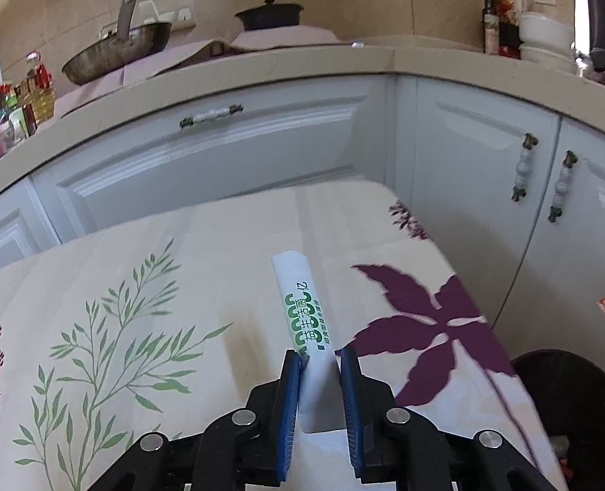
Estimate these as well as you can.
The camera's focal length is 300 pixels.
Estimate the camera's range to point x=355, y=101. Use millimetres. 611 mm
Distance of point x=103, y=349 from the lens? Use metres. 0.187 m
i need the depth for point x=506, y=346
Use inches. 20.5 in
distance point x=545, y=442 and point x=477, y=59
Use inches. 20.7 in
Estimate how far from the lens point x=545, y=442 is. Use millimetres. 95 mm
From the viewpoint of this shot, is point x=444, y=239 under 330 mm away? No
